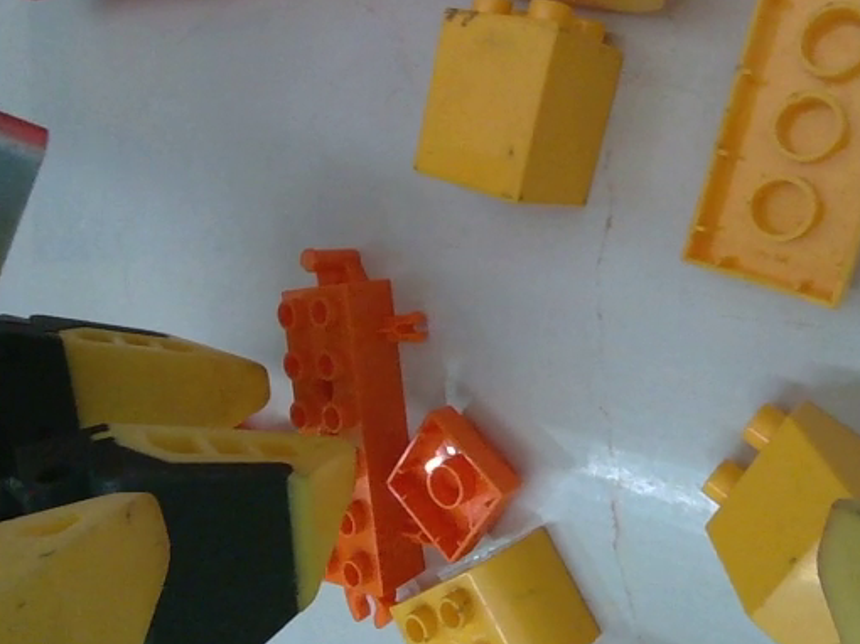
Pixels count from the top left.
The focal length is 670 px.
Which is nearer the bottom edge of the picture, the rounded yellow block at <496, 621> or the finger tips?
The rounded yellow block at <496, 621> is closer to the bottom edge than the finger tips.
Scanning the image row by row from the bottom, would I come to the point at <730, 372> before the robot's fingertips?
No.
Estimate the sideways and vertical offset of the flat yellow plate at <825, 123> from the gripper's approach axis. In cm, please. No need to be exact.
Move 6 centimetres to the right and 4 centimetres up.
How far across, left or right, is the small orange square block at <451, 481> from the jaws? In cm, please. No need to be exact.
1 centimetre to the left or so.
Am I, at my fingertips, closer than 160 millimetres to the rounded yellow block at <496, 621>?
yes
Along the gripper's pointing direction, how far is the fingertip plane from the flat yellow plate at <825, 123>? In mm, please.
About 58 millimetres, forward only.
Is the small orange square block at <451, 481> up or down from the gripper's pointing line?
It's down.
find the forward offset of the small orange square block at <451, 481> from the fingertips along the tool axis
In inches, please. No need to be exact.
Approx. 3 inches.
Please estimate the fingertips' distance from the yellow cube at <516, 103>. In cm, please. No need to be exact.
Something like 9 centimetres.
